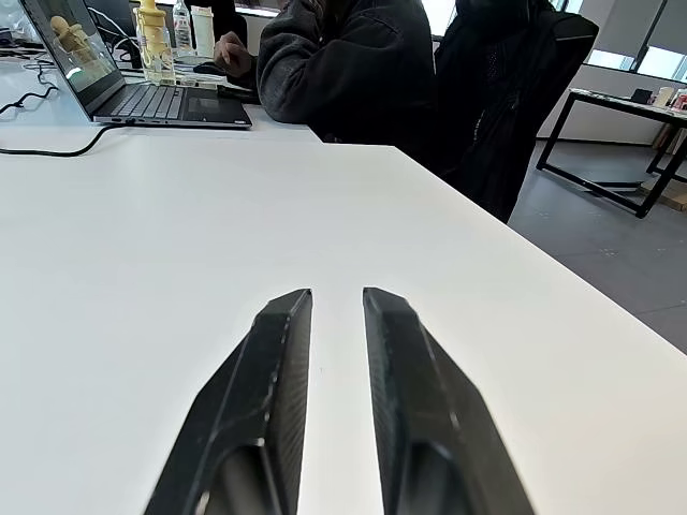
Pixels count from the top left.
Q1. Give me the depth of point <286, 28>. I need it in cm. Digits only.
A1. 60.6

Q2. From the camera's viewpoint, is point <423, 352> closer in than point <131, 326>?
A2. Yes

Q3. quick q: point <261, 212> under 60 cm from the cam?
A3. Yes

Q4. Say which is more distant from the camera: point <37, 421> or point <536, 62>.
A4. point <536, 62>

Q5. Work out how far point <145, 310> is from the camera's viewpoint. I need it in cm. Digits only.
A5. 21.5

